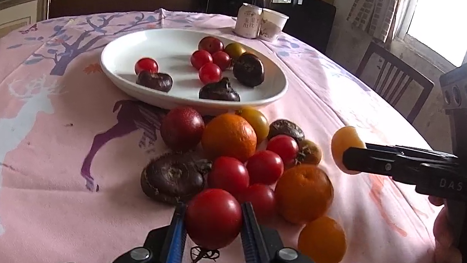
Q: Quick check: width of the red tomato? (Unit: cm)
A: 2.7
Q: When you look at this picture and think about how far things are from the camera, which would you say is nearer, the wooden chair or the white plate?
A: white plate
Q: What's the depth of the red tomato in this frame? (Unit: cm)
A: 10.4
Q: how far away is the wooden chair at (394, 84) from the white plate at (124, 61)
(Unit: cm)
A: 102.9
